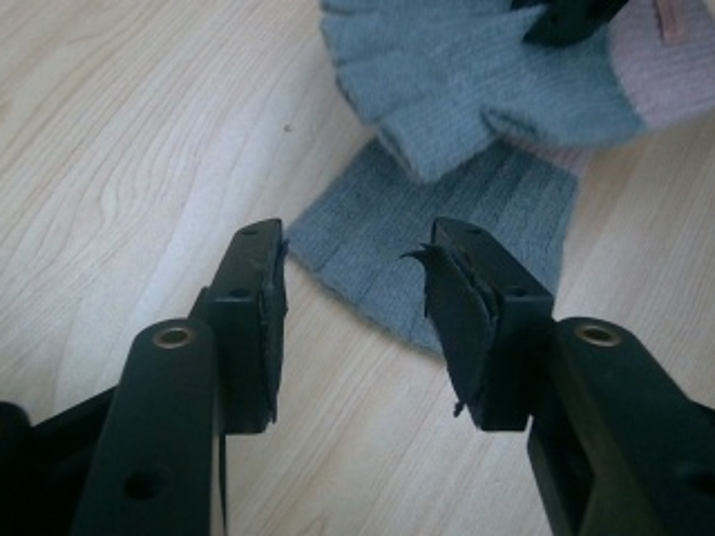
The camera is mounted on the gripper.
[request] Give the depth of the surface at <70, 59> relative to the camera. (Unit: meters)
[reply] about 0.235 metres
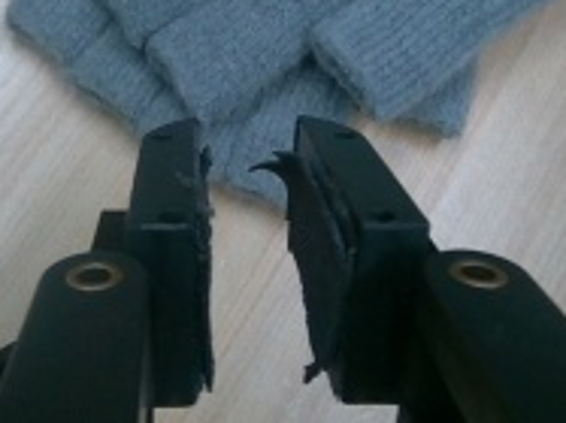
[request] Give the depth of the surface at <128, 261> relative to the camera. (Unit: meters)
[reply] about 0.079 metres
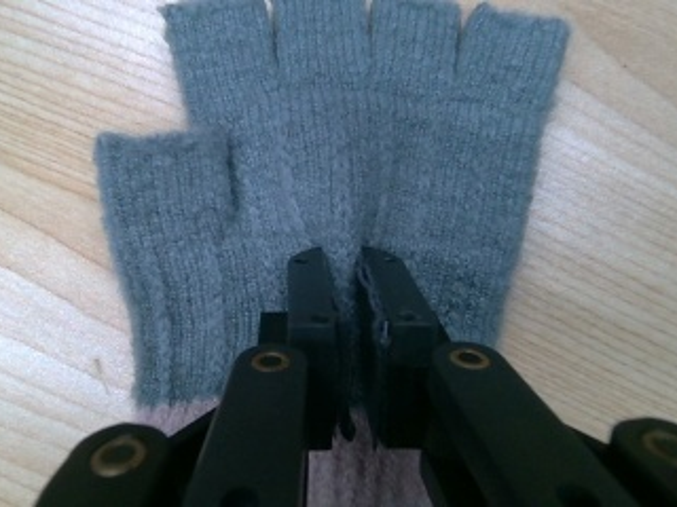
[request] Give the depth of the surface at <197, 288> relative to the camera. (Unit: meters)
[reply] about 0.095 metres
